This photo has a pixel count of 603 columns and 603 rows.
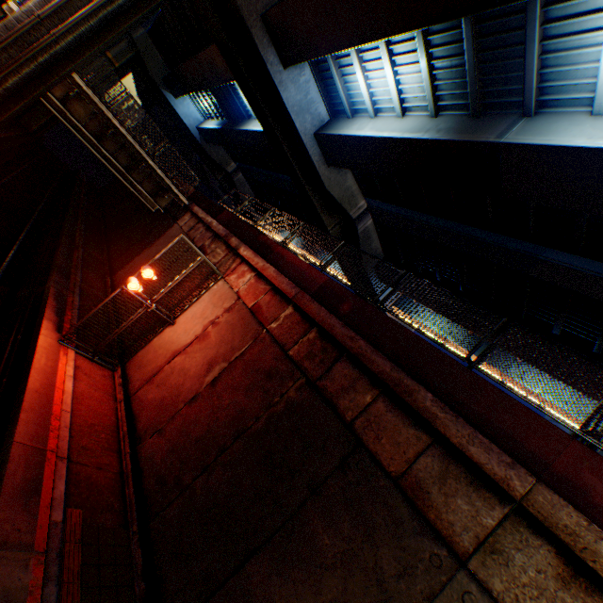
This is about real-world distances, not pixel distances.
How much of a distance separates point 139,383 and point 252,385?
15.0 ft

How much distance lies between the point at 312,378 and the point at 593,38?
35.0 ft

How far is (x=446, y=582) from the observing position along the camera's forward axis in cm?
401

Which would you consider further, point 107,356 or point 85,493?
point 107,356

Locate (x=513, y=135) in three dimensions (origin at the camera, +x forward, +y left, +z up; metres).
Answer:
(9.13, -6.44, 5.04)

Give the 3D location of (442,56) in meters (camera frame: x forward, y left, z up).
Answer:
(10.35, -4.84, 8.43)

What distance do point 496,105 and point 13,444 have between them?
1587cm

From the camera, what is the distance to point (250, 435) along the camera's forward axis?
21.6 ft

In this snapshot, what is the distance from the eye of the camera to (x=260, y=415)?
6789 millimetres

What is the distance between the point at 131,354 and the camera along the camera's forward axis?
1094 centimetres

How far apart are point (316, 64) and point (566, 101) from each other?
1145 centimetres

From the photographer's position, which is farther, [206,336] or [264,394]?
[206,336]

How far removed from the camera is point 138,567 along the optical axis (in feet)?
19.1

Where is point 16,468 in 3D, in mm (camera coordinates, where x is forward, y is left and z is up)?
(5441, 5144, -3018)

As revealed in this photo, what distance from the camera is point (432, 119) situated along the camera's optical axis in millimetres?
11898

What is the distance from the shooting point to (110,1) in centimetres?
1113

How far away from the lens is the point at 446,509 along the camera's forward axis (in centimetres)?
430

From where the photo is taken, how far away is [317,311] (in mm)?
7582

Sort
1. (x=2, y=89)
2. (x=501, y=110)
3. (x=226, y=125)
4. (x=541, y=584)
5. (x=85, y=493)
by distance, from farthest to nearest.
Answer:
(x=226, y=125) → (x=2, y=89) → (x=501, y=110) → (x=85, y=493) → (x=541, y=584)

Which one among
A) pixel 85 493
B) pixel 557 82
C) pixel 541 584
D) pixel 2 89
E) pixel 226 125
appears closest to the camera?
pixel 541 584

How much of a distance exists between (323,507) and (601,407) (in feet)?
15.0

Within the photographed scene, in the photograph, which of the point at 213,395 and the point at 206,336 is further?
the point at 206,336

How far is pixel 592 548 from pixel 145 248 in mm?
19287
